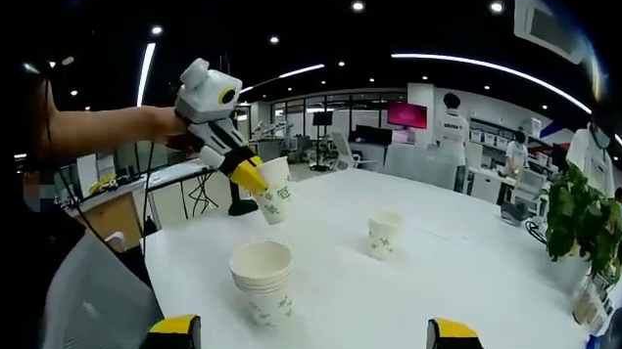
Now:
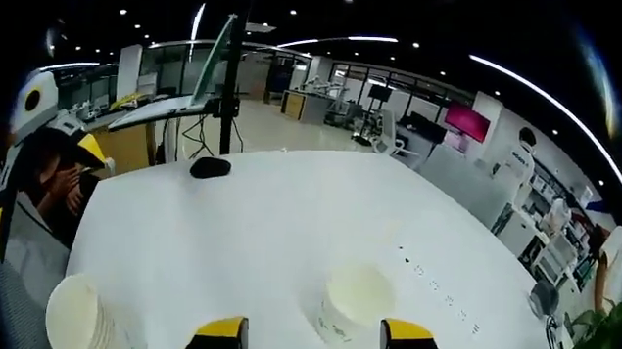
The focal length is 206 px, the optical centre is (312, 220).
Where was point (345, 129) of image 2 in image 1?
[301, 163]
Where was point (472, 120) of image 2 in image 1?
[411, 112]
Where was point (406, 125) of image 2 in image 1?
[355, 139]
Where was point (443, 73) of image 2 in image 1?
[372, 80]
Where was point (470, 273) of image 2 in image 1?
[446, 215]
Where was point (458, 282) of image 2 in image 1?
[439, 221]
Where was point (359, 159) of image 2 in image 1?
[336, 177]
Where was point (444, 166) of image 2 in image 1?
[401, 162]
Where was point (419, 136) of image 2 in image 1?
[370, 145]
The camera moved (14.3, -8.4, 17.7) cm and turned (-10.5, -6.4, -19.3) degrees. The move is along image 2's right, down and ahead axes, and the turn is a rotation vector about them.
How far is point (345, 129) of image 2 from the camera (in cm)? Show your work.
In image 1: (301, 163)
Lens distortion: too large to triangulate
Depth by eye ≈ 502.7 cm
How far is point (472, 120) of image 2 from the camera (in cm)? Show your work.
In image 1: (411, 112)
Lens distortion: too large to triangulate
Depth by eye ≈ 182.4 cm
